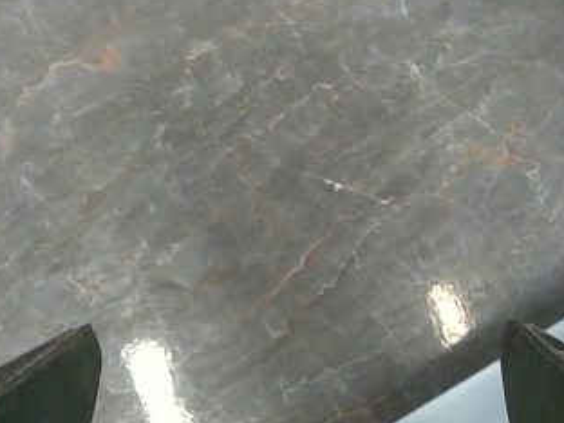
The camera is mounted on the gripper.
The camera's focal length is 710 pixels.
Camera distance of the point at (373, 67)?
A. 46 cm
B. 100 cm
A
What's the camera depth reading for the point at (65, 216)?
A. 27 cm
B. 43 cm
B
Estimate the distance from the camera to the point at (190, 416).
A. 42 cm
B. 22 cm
A
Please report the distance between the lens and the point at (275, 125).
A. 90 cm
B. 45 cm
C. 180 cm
B
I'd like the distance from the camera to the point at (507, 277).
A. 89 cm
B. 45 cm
B
